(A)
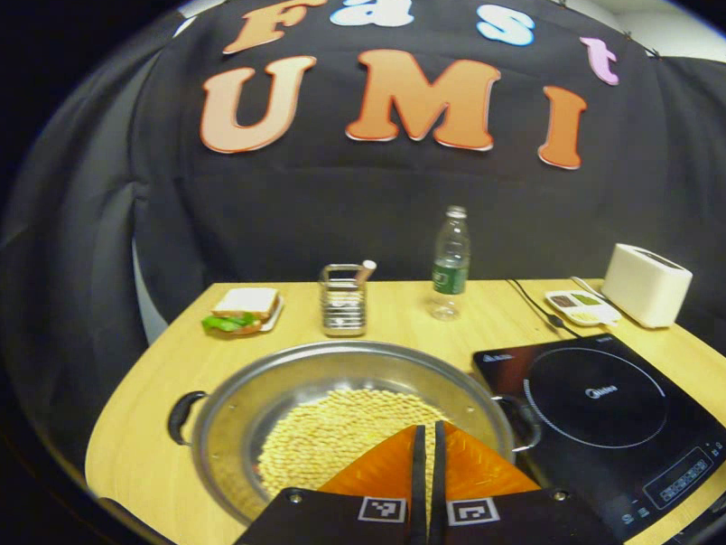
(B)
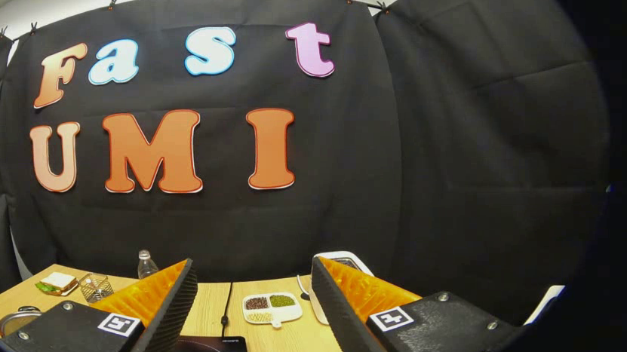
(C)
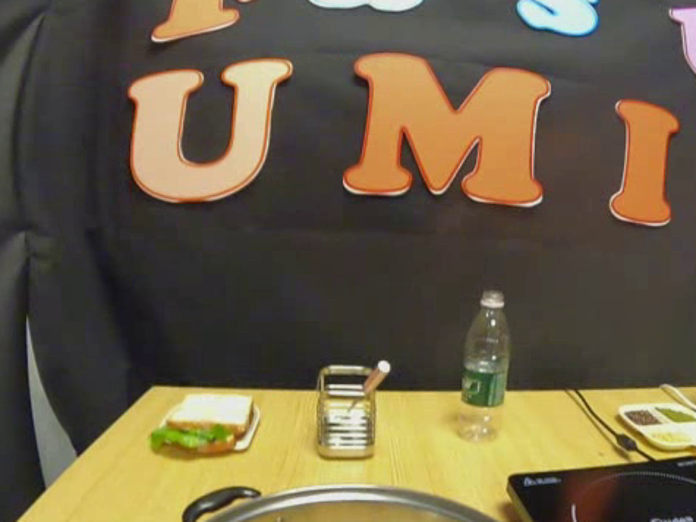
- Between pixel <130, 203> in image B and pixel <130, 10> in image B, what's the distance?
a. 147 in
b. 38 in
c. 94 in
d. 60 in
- b
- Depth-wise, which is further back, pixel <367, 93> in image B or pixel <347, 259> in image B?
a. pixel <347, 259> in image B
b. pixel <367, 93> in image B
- b
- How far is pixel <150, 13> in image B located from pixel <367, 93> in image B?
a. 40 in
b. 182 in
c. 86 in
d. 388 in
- a
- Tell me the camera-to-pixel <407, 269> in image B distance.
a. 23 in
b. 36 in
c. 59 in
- b
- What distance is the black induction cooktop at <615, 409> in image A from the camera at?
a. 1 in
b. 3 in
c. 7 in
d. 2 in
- c
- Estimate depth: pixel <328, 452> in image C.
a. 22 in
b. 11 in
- a
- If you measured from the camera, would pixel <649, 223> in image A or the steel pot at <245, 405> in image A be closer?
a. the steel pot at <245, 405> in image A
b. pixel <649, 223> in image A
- a
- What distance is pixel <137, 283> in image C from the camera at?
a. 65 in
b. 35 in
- b
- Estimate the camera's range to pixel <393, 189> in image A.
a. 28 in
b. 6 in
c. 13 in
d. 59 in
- a
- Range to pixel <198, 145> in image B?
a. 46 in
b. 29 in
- b
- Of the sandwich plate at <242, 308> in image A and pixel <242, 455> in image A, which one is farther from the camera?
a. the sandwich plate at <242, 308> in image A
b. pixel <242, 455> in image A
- a
